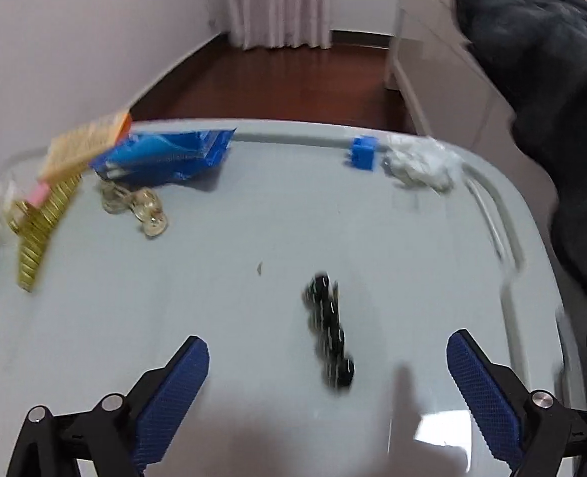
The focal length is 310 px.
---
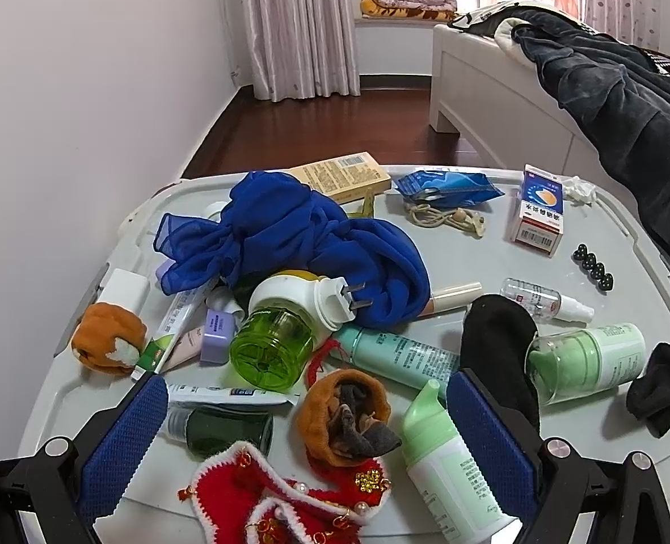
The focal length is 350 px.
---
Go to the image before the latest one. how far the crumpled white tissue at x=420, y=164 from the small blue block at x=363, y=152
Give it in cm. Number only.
4
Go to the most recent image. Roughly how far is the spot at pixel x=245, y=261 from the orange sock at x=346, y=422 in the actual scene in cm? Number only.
13
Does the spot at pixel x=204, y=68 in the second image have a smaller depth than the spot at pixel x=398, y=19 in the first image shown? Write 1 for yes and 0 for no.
0
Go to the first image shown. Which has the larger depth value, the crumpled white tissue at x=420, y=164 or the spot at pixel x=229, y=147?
spot at pixel x=229, y=147
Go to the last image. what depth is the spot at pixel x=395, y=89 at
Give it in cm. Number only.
184
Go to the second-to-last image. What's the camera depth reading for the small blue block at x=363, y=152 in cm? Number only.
21
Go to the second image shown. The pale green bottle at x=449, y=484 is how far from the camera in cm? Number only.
14
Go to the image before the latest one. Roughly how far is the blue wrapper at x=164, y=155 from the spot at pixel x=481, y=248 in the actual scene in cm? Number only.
22
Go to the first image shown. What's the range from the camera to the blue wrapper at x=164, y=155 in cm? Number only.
19
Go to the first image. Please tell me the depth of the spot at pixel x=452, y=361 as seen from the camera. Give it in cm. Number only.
10
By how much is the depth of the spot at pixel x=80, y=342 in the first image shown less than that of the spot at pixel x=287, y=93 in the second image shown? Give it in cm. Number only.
156
